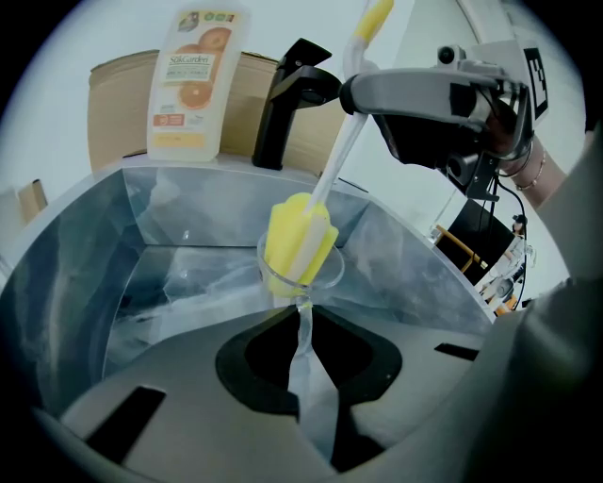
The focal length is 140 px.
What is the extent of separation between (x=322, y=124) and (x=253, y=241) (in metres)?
0.293

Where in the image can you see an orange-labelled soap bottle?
[193,86]

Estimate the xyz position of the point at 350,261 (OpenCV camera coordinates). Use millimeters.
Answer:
(109, 50, 300)

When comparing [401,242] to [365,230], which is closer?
[401,242]

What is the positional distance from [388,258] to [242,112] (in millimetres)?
390

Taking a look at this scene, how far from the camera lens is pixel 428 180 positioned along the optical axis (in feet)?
2.346

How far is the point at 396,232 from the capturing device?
0.217 metres

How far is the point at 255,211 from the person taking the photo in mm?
211

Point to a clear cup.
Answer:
(325,273)

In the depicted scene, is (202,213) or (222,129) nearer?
(202,213)

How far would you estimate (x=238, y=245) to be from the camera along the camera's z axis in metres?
0.242

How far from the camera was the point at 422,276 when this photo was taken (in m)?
0.174

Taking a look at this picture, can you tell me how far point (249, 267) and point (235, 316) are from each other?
0.083m

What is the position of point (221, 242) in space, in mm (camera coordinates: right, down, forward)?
(-135, 7, 228)

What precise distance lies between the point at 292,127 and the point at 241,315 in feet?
1.148

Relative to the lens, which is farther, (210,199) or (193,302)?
(210,199)

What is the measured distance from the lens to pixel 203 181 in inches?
6.23

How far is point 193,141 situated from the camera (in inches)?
5.24

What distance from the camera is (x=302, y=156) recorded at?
0.302 metres
